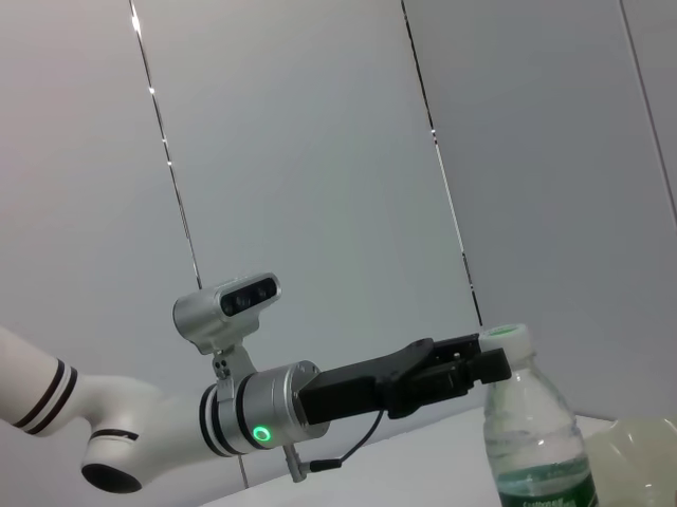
The camera is separated from the point at (368, 139) by 959 millimeters.
Compared with the point at (44, 271), the point at (367, 235) is farther from the lens by 127 millimeters.
As for the point at (643, 212) and the point at (264, 256), the farther away is the point at (264, 256).
The point at (568, 169) and the point at (264, 256) sit about 417 millimeters from each other.
The point at (52, 131) has a depth from the camera of 839 millimeters.
